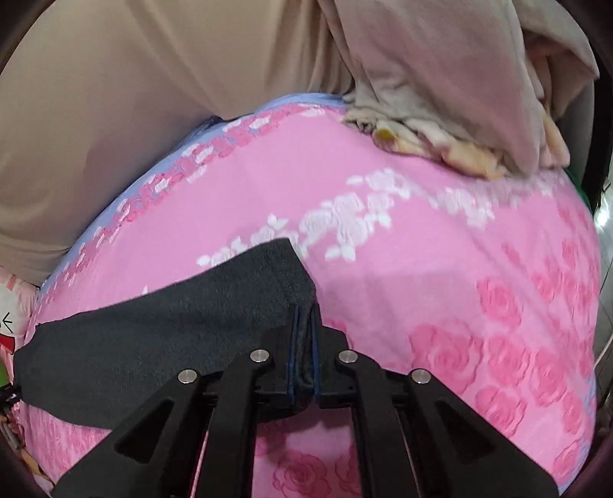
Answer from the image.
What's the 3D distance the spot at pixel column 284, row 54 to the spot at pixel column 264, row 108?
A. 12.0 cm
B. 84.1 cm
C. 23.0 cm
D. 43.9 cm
A
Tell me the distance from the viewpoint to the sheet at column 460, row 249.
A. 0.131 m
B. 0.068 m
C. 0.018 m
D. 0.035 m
A
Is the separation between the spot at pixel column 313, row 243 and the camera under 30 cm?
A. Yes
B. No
A
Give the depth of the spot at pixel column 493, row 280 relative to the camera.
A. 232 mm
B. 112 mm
B
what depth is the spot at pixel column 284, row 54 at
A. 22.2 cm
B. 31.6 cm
B
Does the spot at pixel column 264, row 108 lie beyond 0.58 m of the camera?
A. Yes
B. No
B
